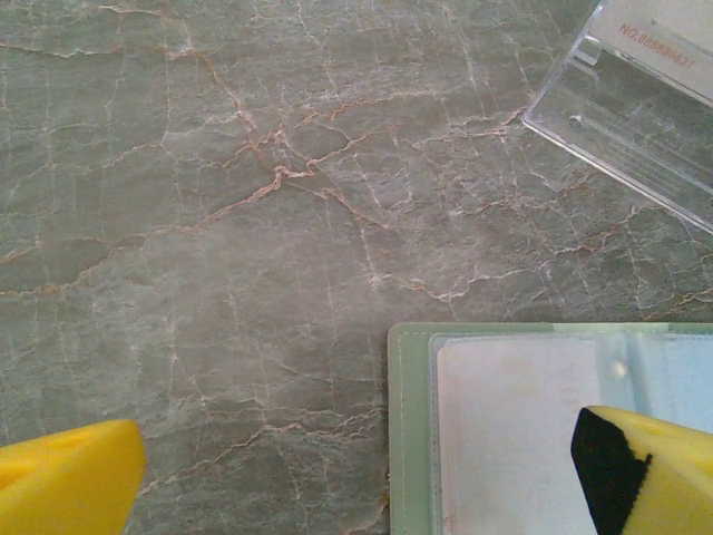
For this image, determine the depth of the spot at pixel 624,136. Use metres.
0.174 m

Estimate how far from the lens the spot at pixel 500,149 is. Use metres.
0.170 m

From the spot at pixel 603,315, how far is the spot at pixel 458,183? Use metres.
0.071 m

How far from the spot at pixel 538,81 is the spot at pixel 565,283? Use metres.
0.084 m

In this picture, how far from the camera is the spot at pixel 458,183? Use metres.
0.166 m

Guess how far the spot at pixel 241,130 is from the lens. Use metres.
0.167 m

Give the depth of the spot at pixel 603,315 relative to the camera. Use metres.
0.158 m

